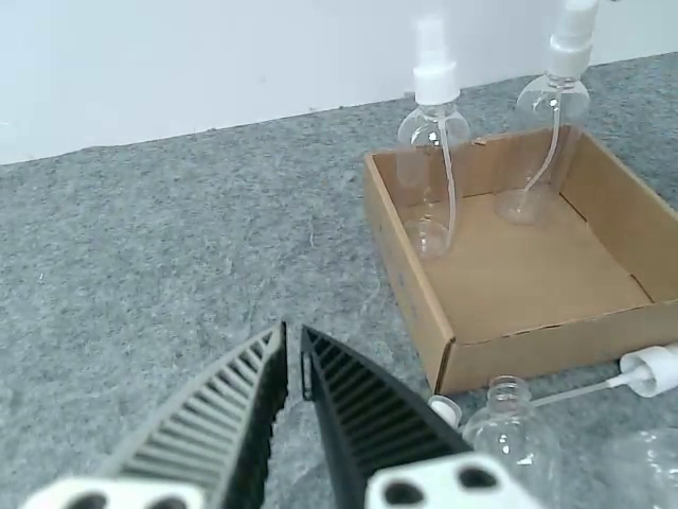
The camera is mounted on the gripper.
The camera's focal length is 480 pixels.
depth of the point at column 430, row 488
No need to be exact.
0.07 meters.
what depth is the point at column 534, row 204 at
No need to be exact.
0.33 meters.
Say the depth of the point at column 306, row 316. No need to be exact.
0.28 meters.
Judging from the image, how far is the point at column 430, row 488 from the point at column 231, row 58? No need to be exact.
0.39 meters.
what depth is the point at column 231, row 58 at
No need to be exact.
0.40 meters.
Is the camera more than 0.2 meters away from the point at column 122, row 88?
Yes.
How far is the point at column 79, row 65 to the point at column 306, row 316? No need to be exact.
0.28 meters.
